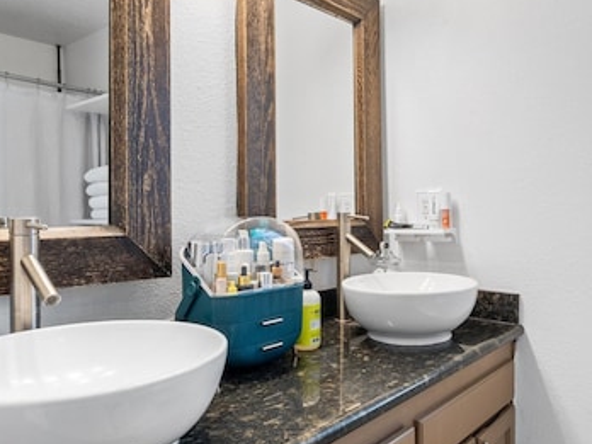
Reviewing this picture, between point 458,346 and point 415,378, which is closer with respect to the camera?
point 415,378

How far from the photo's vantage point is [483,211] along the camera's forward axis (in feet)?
5.34

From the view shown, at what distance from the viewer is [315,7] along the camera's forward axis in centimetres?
168

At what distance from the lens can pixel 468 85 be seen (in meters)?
1.65

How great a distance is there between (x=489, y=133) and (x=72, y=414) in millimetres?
1346

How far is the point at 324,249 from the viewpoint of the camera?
169cm

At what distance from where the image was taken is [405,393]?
1.06 metres

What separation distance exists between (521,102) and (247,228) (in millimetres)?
875

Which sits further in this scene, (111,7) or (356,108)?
(356,108)

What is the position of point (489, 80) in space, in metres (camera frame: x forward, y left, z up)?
(1.60, -0.60, 0.44)

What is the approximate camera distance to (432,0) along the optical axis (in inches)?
68.1

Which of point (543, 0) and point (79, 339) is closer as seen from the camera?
point (79, 339)

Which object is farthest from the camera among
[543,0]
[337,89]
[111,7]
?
[337,89]

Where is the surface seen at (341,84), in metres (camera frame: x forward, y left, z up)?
(1.76, -0.15, 0.45)

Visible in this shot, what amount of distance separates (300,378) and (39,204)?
2.04 ft

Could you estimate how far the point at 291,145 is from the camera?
160 cm

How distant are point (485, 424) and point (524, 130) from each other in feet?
2.73

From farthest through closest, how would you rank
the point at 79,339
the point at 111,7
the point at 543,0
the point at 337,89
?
the point at 337,89 > the point at 543,0 > the point at 111,7 > the point at 79,339

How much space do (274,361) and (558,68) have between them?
1.10 meters

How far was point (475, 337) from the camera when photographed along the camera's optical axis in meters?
1.44

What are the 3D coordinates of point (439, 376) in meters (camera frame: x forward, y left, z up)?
(1.16, -0.31, -0.33)

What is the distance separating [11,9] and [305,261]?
93cm

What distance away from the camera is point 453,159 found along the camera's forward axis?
1695mm
